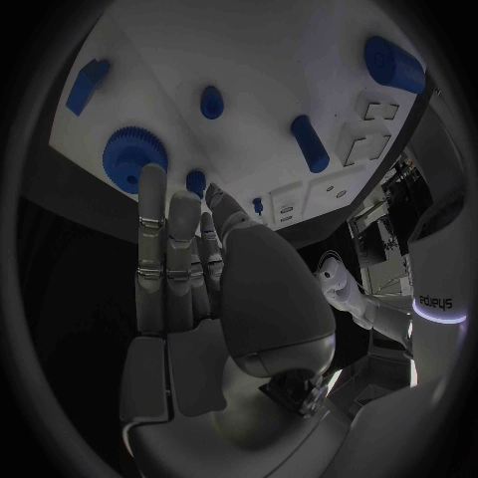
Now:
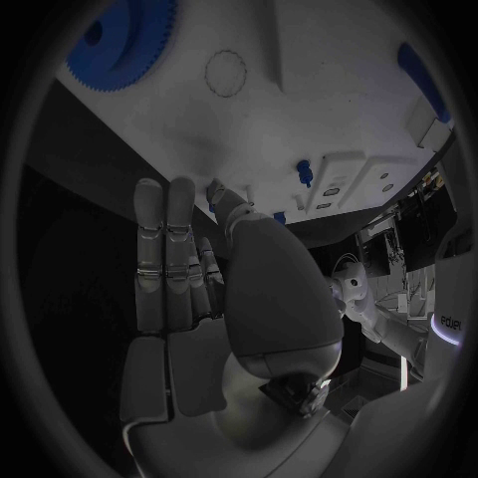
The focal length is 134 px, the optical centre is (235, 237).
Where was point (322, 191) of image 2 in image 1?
[278, 211]
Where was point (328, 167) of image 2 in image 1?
[273, 199]
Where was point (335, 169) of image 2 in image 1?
[280, 198]
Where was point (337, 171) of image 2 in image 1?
[282, 199]
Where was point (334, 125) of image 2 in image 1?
[267, 177]
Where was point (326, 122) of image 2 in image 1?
[260, 178]
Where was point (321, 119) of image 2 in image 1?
[255, 178]
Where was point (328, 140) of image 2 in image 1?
[267, 185]
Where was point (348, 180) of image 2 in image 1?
[297, 200]
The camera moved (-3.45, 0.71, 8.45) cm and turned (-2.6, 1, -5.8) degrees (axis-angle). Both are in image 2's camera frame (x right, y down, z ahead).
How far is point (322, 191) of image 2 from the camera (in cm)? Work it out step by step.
In image 1: (278, 211)
Lens distortion: too large to triangulate
Depth: about 14.7 cm
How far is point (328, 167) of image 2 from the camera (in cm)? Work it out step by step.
In image 1: (273, 199)
Lens distortion: too large to triangulate
Depth: about 11.0 cm
